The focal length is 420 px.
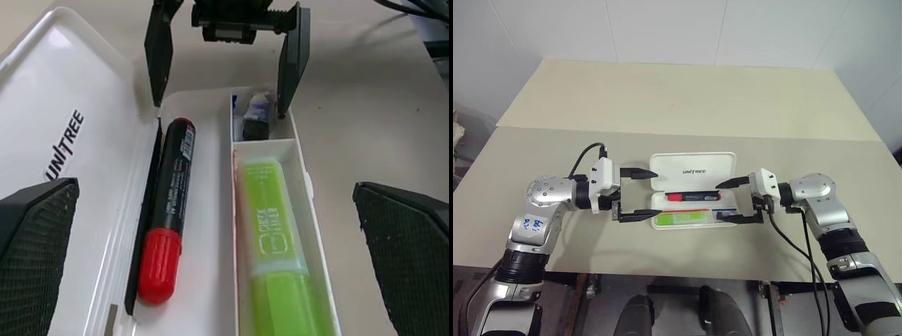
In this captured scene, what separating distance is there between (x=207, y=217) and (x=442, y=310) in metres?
0.164

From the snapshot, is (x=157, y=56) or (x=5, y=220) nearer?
(x=5, y=220)

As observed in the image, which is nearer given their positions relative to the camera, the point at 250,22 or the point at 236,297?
the point at 236,297

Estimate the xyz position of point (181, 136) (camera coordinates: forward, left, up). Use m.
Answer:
(0.254, 0.027, 0.020)

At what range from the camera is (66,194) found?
9.4cm

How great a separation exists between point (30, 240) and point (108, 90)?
202 mm

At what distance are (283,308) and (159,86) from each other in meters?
0.164

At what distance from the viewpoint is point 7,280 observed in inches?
2.45

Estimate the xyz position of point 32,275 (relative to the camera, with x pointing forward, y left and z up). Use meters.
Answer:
(0.071, 0.034, -0.019)

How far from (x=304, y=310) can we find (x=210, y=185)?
3.92 inches

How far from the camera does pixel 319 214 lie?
23.1cm

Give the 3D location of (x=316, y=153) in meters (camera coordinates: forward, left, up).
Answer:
(0.264, -0.057, 0.009)

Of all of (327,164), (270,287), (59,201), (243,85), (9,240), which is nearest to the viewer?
(9,240)

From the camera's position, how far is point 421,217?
7.9 cm

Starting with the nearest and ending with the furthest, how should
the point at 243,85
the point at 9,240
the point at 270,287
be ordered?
1. the point at 9,240
2. the point at 270,287
3. the point at 243,85

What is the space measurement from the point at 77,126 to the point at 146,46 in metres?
0.072

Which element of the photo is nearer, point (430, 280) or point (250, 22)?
point (430, 280)

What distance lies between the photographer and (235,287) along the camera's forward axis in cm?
18.1

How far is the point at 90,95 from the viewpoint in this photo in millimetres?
240

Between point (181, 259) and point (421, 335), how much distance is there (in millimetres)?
145

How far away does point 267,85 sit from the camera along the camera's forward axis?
311mm

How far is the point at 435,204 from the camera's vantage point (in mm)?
82

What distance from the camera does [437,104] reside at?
29.5cm
